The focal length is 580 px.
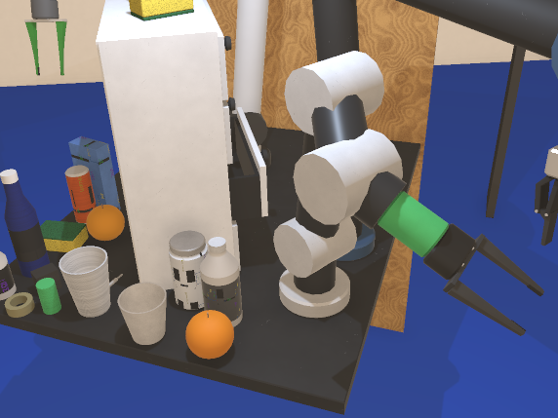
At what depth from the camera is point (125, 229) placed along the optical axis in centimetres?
134.7

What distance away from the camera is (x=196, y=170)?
1037mm

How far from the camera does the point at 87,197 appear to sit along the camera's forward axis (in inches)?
52.57

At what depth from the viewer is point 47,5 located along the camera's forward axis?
1.31 m

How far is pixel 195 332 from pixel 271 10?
102.1 cm

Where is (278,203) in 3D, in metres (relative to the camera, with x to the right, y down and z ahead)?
(-0.001, -0.014, 1.432)

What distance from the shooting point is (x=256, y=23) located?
1.38 m

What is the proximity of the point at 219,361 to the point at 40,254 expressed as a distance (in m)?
0.47

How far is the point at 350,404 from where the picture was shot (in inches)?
71.42

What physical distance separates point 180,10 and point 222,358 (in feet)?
2.01

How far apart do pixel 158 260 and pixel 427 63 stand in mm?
917

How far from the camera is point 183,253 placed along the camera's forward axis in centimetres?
103.4

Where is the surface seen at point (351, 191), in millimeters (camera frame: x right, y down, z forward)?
(93, -23, 752)

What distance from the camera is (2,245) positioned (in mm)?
2586

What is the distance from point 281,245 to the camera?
1.05m

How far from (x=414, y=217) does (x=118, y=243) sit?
75.6 cm

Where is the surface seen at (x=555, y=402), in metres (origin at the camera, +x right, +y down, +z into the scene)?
(0.833, 0.585, 1.811)

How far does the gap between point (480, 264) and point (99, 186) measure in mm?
1636
